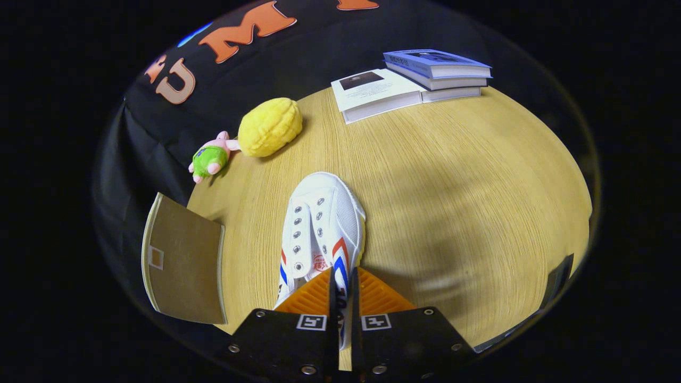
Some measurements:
depth separation the white canvas shoe at column 323, row 223 to the yellow plush toy at column 270, row 127 - 11.9 centimeters
direct distance the yellow plush toy at column 270, row 127–the wooden table at column 468, row 202 - 33.9 centimeters
the wooden table at column 468, row 202 depth from viewpoint - 15.5 centimeters
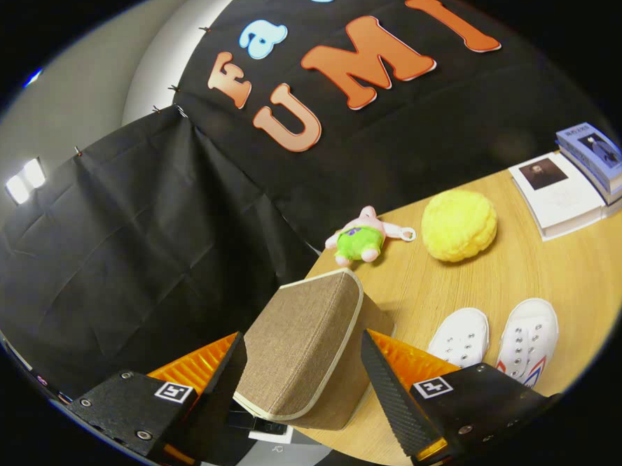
depth separation the storage box at column 303, row 344 to point column 305, row 223 - 98.4 centimeters
direct distance point column 490, row 315–the storage box at column 303, row 344 - 28.0 centimeters
point column 268, row 380 depth from viewpoint - 22.0 centimeters
